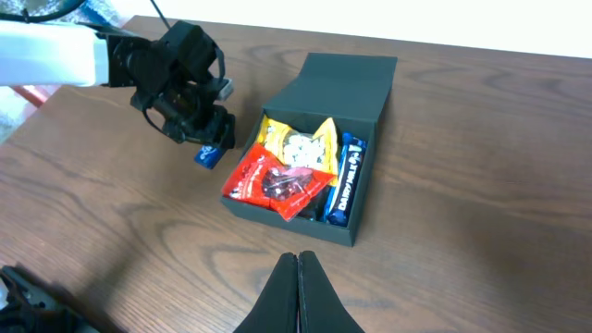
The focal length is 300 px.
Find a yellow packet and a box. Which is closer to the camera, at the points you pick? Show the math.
Yellow packet: at (307, 151), depth ≈ 48.7 cm
Box: at (339, 88), depth ≈ 59.0 cm
Comparison: 48.7 < 59.0
Answer: yellow packet
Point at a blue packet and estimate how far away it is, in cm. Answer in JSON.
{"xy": [338, 206], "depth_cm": 44.0}
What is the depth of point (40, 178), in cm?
67.3
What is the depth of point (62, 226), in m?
0.59
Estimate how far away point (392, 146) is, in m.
0.53
